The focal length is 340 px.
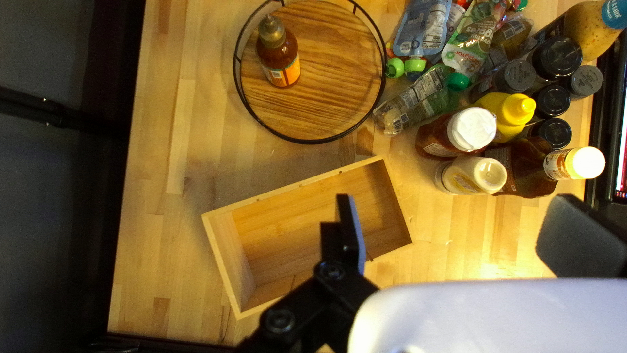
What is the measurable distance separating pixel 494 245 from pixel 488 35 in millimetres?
332

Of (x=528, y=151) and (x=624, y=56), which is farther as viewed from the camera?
(x=624, y=56)

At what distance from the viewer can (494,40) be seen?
21.55 inches

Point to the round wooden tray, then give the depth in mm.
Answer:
(319, 72), 551 mm

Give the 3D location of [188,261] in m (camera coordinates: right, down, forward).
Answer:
(-0.207, 0.133, 0.576)

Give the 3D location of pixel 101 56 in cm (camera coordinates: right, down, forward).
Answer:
(-44.4, -26.8, 72.4)

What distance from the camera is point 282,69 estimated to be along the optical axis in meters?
0.460

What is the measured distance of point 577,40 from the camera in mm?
454

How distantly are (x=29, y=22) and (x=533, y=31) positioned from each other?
831mm

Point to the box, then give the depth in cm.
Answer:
(294, 215), 56.3 cm

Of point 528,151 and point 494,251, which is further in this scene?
point 494,251

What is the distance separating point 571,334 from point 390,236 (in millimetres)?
493

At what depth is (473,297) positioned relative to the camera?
0.077 m

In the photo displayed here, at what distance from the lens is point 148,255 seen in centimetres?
57.7

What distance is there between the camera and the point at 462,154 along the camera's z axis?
483mm

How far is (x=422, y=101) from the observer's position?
548mm

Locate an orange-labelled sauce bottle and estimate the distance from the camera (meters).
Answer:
(279, 55), 0.431 meters

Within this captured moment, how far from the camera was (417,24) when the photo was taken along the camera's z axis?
1.786 ft

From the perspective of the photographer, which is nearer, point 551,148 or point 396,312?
point 396,312

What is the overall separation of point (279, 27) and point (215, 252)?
0.940ft
